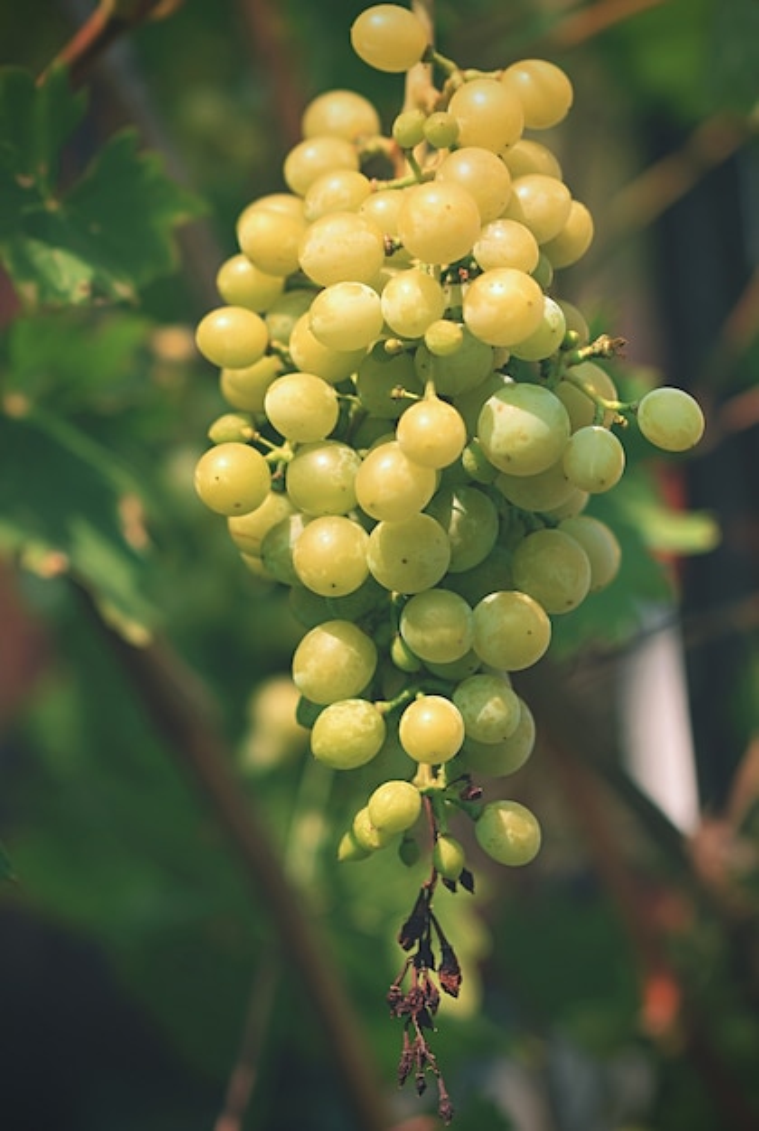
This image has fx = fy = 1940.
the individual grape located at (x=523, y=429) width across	0.017 meters
